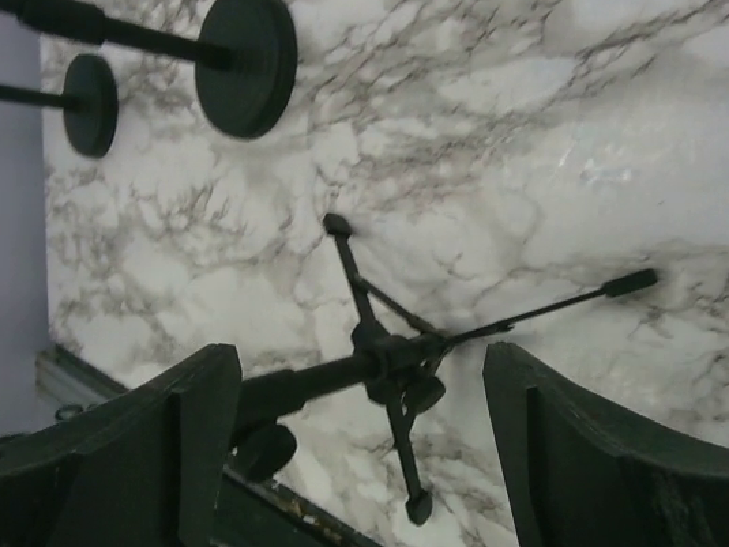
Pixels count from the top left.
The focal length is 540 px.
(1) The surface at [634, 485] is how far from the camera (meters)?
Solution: 0.059 m
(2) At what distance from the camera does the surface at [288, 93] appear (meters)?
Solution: 0.378 m
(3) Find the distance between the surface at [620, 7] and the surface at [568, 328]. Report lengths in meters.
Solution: 0.148 m
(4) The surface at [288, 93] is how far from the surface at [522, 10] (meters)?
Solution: 0.175 m
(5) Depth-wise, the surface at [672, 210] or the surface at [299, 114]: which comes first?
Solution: the surface at [672, 210]
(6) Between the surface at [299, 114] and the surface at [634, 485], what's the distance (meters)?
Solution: 0.353 m
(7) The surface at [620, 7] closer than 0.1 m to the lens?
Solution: no
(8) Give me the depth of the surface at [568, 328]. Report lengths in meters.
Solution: 0.258 m
